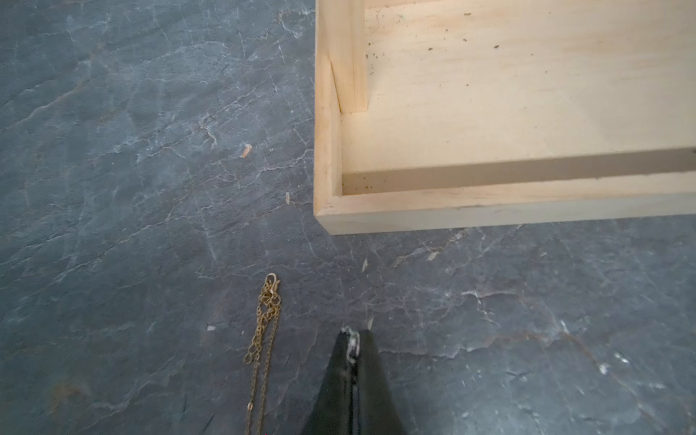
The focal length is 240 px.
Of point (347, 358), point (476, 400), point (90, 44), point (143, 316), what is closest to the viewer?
point (347, 358)

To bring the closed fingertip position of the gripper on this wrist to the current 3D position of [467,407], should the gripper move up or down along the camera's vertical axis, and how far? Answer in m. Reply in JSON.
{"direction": "down", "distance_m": 0.026}

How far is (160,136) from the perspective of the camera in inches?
5.96

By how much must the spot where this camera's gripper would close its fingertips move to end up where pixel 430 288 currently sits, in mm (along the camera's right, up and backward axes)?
(37, 16, -20)

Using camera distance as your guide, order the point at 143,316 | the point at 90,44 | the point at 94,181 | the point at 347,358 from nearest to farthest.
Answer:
1. the point at 347,358
2. the point at 143,316
3. the point at 94,181
4. the point at 90,44

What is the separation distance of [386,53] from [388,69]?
0.011m

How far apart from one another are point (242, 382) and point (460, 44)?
0.208 meters

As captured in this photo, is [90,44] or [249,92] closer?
[249,92]

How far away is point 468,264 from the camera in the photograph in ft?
0.383

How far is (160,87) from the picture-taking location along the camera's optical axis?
0.162 meters

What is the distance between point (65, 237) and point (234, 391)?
0.424ft

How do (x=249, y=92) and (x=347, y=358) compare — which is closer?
(x=347, y=358)

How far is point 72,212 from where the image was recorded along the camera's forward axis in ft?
0.466

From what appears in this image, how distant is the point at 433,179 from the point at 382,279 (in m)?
0.055

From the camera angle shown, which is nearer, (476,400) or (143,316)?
(476,400)

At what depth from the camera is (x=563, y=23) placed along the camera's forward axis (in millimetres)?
146

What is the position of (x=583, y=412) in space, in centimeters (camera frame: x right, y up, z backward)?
(9.4, -7.6, -9.8)

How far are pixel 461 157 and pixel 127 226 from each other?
0.188 meters

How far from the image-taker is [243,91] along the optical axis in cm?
15.6

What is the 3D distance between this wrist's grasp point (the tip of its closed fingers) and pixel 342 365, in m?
0.021

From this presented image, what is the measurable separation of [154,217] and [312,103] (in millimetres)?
110

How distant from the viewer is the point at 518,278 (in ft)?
0.372

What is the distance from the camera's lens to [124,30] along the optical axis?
179mm

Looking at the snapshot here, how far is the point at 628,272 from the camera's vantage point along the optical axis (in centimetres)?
11.0

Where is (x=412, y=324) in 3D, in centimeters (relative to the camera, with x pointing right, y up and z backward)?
(2.8, -4.9, -11.2)

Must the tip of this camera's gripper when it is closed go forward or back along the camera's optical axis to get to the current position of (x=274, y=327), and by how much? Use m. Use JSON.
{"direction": "forward", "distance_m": 0.020}

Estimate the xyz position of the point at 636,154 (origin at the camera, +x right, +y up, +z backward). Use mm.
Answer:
(145, 27, -123)
